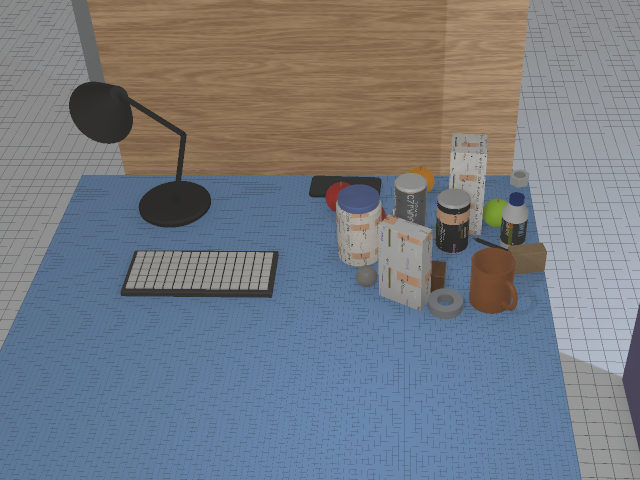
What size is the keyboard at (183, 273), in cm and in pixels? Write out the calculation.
Real span ≈ 29.9 cm
Edge pixels: (127, 273), (275, 274)
Span in pixels = sqrt((275 - 127)^2 + (274 - 273)^2) = 148 px
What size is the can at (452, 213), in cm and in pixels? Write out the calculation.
Real span ≈ 13.2 cm
Edge pixels: (451, 253), (454, 189)
Span in pixels = sqrt((454 - 451)^2 + (253 - 189)^2) = 64 px
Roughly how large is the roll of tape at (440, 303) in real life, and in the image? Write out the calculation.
Real span ≈ 6.4 cm
Edge pixels: (428, 303), (462, 303)
Span in pixels = 462 - 428 = 34 px
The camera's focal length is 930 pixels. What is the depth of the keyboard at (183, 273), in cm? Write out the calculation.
Depth = focal length * real span / span in pixels = 930 * 29.9 / 148 = 187.9 cm
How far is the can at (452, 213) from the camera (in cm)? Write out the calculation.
Depth = focal length * real span / span in pixels = 930 * 13.2 / 64 = 191.8 cm
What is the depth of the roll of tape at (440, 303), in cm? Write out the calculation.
Depth = focal length * real span / span in pixels = 930 * 6.4 / 34 = 175.1 cm
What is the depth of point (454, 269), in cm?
185.5
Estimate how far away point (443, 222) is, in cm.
184.8
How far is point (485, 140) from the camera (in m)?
1.84
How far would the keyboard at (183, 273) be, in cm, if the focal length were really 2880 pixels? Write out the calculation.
Depth = focal length * real span / span in pixels = 2880 * 29.9 / 148 = 581.8 cm
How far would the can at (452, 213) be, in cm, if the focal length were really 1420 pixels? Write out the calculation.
Depth = focal length * real span / span in pixels = 1420 * 13.2 / 64 = 292.9 cm
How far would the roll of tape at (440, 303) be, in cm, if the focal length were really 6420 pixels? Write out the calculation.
Depth = focal length * real span / span in pixels = 6420 * 6.4 / 34 = 1208.5 cm
